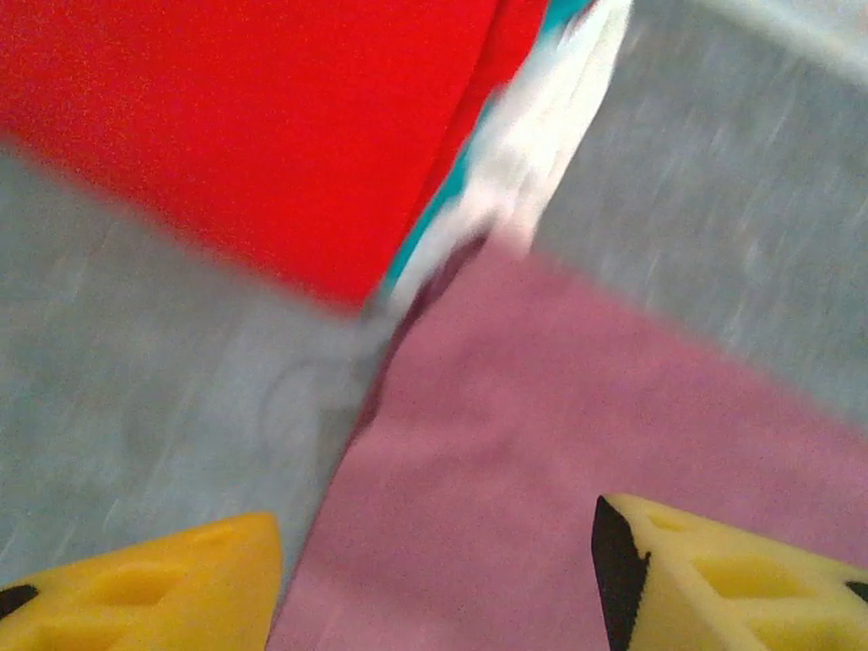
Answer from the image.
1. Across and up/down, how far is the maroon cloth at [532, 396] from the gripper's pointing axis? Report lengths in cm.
Move 4.0 cm right and 4.9 cm down.
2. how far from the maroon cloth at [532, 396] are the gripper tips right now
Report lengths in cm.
It's 13.2 cm.
